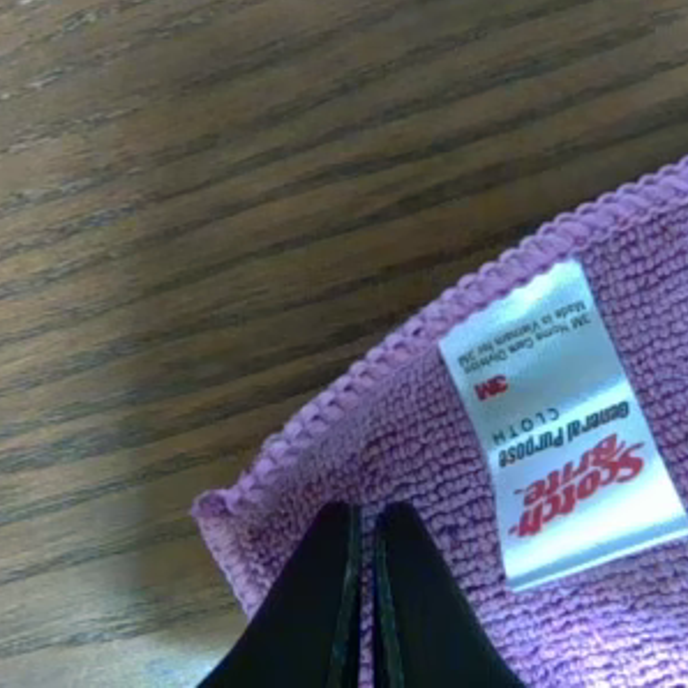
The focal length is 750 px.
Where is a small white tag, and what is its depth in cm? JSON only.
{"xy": [592, 506], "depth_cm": 9.7}
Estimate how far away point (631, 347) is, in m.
0.096
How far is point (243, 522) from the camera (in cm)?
10.0
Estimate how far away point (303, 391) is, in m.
0.102
